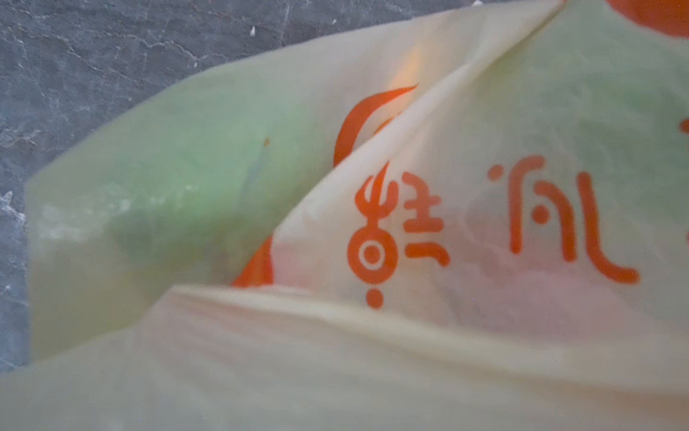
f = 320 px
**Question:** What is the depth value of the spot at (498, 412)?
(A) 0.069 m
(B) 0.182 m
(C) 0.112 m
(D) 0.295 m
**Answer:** (A) 0.069 m

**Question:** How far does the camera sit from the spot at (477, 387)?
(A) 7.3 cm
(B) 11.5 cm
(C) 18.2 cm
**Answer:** (A) 7.3 cm

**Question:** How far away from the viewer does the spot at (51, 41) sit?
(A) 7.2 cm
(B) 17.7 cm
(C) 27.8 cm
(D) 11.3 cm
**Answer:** (B) 17.7 cm

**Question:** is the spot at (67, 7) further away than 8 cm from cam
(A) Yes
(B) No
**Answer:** (A) Yes

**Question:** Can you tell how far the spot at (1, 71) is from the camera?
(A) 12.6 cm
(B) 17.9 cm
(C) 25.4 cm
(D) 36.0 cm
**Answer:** (B) 17.9 cm

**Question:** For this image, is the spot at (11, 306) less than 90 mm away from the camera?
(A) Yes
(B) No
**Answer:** (B) No

